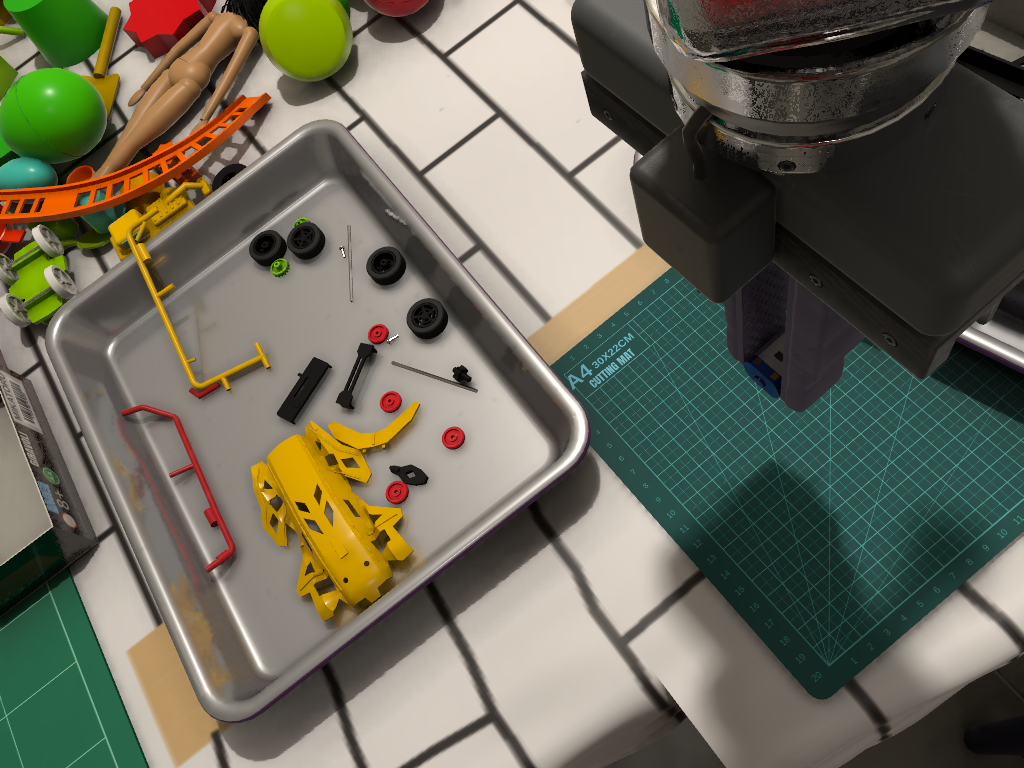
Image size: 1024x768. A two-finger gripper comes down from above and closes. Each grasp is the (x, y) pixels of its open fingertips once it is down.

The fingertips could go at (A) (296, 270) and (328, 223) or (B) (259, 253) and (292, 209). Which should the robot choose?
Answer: A

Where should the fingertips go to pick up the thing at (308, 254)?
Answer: [[310, 216], [310, 274]]

